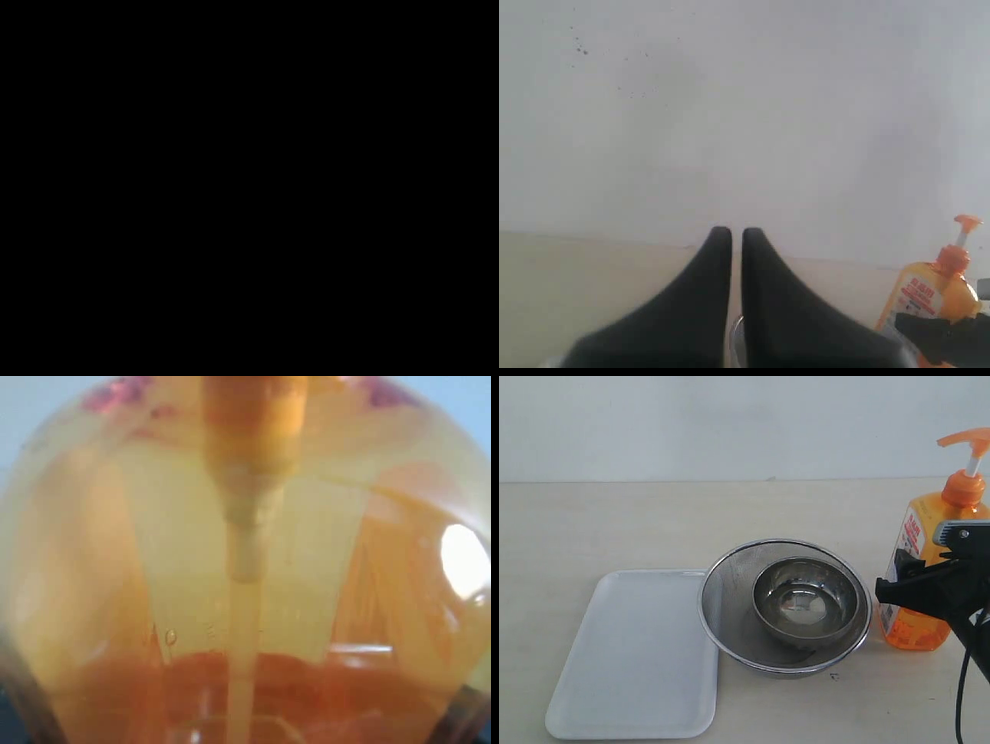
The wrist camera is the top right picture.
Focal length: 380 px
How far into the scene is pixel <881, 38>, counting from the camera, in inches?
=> That's 23 in.
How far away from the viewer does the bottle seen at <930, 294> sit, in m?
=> Looks like 0.50 m.
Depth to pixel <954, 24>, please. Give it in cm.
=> Depth: 59 cm.
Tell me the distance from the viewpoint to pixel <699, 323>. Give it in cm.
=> 6 cm, roughly.
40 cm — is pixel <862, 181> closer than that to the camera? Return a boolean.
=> False
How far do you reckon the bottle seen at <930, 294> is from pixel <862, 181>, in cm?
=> Roughly 24 cm in a straight line.
